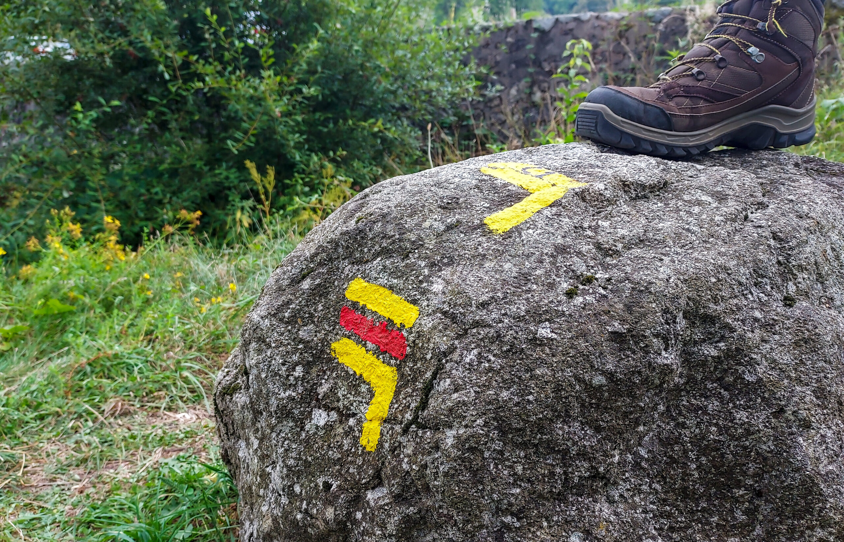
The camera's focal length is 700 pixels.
Measured from the camera, the closer of the boot sole located at (705, 139) and the painted trail marker located at (381, 341) is the painted trail marker.
Measured from the camera, the boot toe cap is 90.5 cm away.
Between the lug tread sole located at (654, 148) and the boot toe cap, the physically larger object is the lug tread sole.
The true width of the painted trail marker located at (381, 341) is 7.5 cm.
